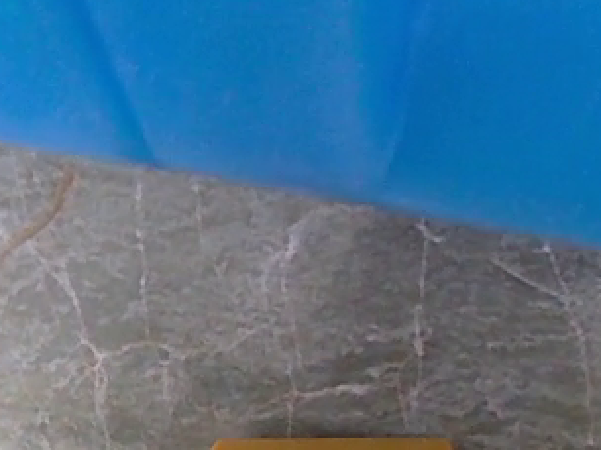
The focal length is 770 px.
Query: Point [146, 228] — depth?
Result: 0.101 m or so.
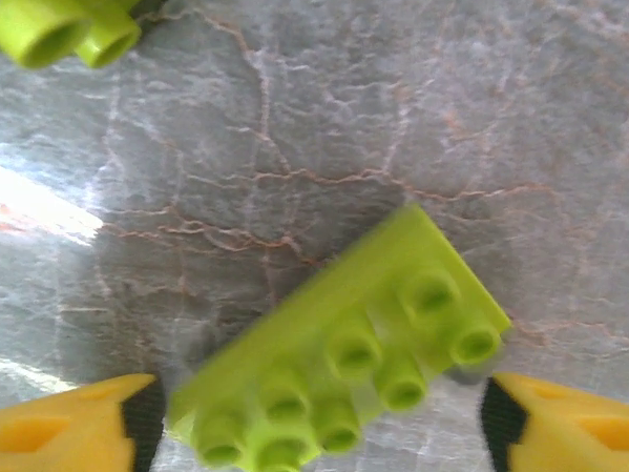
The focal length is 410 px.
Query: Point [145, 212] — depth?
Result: 0.077 m or so.
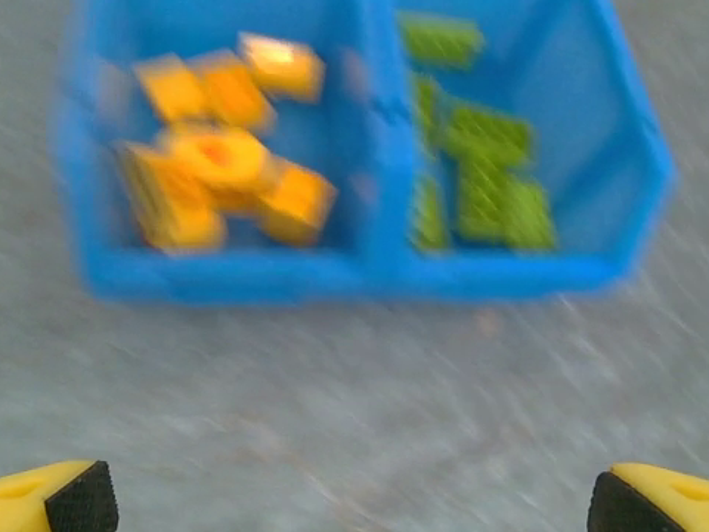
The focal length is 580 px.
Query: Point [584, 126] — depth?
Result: 0.376 m or so.
